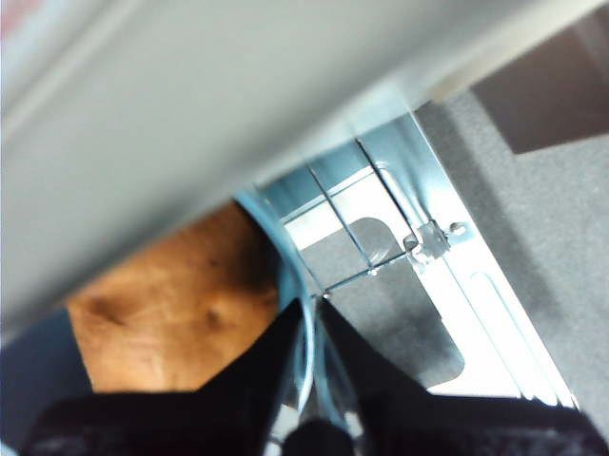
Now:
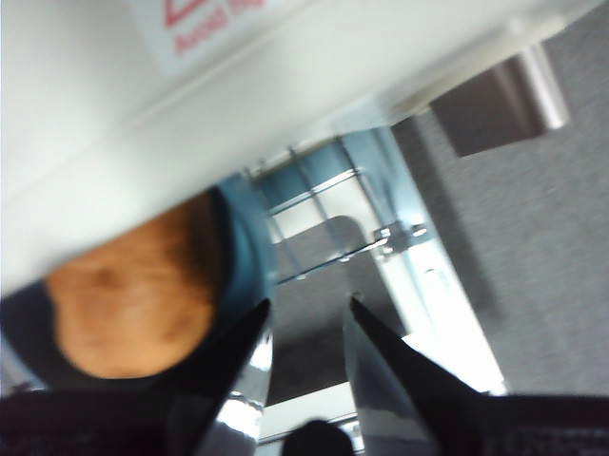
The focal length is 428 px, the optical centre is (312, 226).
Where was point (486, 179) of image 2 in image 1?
[532, 160]
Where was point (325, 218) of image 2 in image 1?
[345, 223]
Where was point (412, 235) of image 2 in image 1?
[450, 234]
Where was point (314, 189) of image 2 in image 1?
[329, 191]
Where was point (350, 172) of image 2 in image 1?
[369, 168]
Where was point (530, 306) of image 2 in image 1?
[594, 303]
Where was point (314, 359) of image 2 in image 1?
hidden
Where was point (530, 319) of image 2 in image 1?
[595, 318]
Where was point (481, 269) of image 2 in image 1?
[532, 264]
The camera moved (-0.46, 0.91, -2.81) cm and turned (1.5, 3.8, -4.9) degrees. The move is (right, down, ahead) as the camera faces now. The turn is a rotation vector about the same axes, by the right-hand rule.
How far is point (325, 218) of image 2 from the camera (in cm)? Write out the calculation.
Same point in image 1: (345, 223)
Lens distortion: small
Corrected for the turn = (345, 223) rotated by (-1.5, -3.8, 4.9) degrees = (316, 236)
Disparity in y = 236 - 218 = 18 px
Pixels from centre = 236 - 226 = 10 px
Depth = (focal length * move down - pixels from centre * move ahead) / disparity = (428 * 0.91 - 10 * (-2.81)) / 18 = (389.48 - (-28.1)) / 18 = 417.58 / 18 = 23.2 cm
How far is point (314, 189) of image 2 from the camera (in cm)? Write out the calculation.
Same point in image 1: (329, 191)
Lens distortion: small
Corrected for the turn = (329, 191) rotated by (-1.5, -3.8, 4.9) degrees = (303, 203)
Disparity in y = 203 - 189 = 14 px
Pixels from centre = 203 - 226 = -23 px
Depth = (focal length * move down - pixels from centre * move ahead) / disparity = (428 * 0.91 - (-23) * (-2.81)) / 14 = (389.48 - 64.63) / 14 = 324.85 / 14 = 23.2 cm
